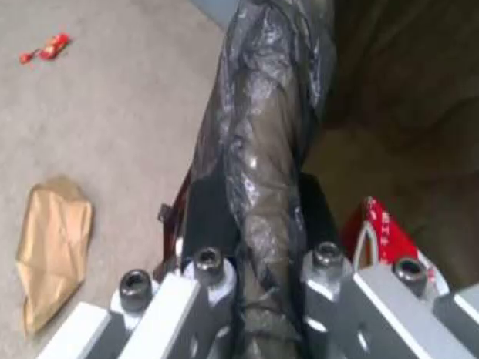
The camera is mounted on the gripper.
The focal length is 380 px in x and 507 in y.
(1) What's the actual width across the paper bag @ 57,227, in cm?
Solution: 12 cm
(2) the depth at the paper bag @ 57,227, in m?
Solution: 0.63 m
